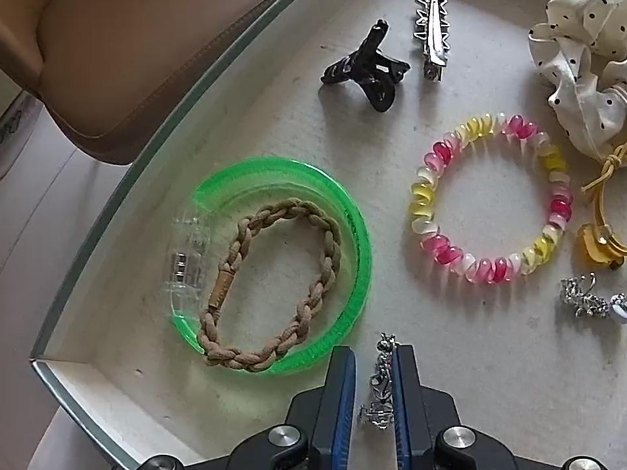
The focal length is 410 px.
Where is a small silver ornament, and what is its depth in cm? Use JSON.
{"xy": [381, 390], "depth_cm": 13.3}
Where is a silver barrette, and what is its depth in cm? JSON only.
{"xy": [430, 33], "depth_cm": 16.6}
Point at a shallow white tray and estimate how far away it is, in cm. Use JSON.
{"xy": [121, 384], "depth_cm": 13.1}
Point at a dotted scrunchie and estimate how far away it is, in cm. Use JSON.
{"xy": [601, 69], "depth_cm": 14.8}
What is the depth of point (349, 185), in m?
0.15
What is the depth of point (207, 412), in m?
0.13
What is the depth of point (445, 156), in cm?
15.0
